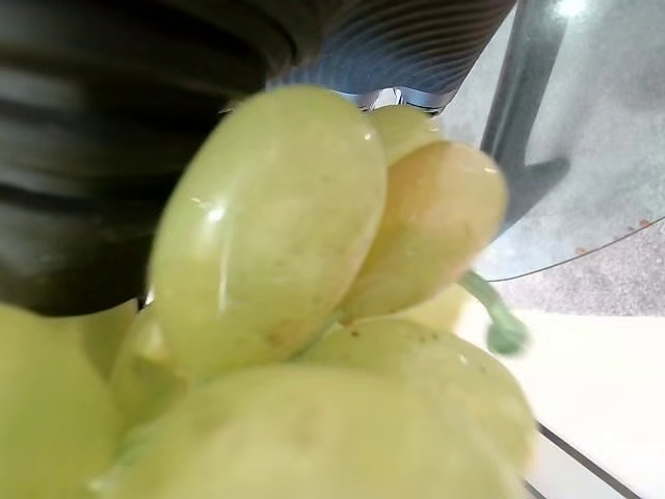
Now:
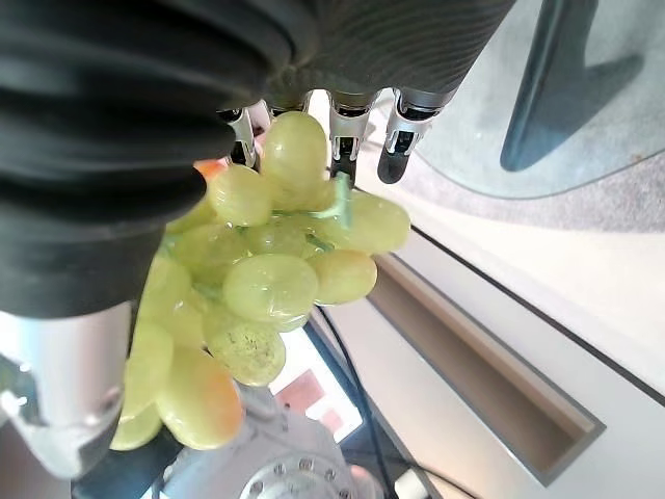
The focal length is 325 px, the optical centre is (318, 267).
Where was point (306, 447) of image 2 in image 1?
out of view
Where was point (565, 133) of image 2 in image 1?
[509, 223]
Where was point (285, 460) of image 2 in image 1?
out of view
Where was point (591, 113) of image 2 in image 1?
[528, 207]
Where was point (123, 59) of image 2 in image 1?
on the gripper
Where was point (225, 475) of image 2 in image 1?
out of view
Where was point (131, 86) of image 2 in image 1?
on the gripper
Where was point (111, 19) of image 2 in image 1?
on the gripper
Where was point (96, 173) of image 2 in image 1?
on the gripper
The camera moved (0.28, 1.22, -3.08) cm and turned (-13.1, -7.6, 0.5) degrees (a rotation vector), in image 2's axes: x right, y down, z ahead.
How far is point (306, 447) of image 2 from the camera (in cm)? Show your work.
In image 1: out of view, so can't triangulate
Depth: about 16.8 cm
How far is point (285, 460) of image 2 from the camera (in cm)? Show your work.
In image 1: out of view, so can't triangulate
Depth: about 16.1 cm
